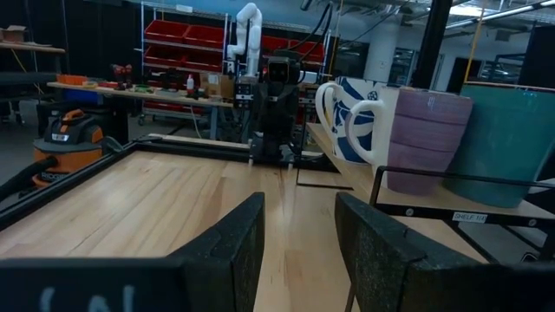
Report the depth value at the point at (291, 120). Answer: approx. 0.743 m
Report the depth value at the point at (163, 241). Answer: approx. 0.403 m
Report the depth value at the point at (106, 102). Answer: approx. 2.935 m
